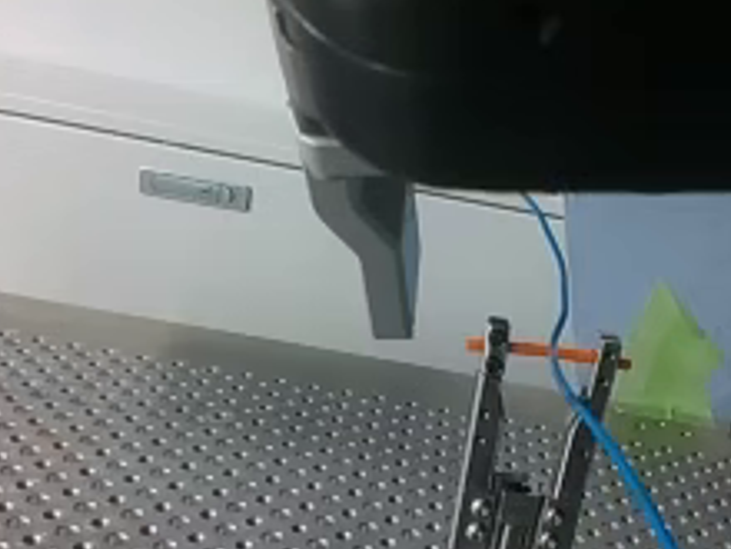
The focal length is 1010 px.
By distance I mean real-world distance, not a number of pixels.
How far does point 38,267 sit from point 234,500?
765mm

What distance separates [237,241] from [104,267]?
14.9 centimetres

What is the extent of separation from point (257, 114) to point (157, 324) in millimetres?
654

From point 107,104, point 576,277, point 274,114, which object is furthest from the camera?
point 274,114

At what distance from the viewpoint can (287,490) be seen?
49.5 centimetres

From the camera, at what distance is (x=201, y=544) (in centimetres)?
44.2

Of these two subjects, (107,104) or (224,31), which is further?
(224,31)

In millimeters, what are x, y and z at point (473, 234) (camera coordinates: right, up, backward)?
(120, 45, -1122)

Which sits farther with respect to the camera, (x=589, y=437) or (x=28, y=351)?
(x=28, y=351)

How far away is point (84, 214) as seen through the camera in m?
1.16

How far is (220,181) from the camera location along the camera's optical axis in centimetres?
113.3

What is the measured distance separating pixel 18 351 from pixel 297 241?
21.78 inches

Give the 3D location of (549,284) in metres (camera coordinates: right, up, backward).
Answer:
(0.208, -0.011, -1.129)

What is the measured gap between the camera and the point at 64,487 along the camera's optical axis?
47.2cm

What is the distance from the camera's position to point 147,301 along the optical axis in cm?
117.5

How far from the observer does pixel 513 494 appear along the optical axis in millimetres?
255

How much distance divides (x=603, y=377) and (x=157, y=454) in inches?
12.58

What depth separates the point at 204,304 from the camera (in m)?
1.17

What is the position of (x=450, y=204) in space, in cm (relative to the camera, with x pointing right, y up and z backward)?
(9.3, 7.7, -111.3)

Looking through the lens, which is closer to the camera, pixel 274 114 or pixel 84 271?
pixel 84 271

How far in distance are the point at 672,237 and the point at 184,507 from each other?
68.3cm

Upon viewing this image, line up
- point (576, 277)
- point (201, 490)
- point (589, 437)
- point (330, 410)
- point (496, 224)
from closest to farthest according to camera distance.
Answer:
1. point (589, 437)
2. point (201, 490)
3. point (330, 410)
4. point (576, 277)
5. point (496, 224)

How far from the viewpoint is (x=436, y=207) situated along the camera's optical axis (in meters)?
1.12
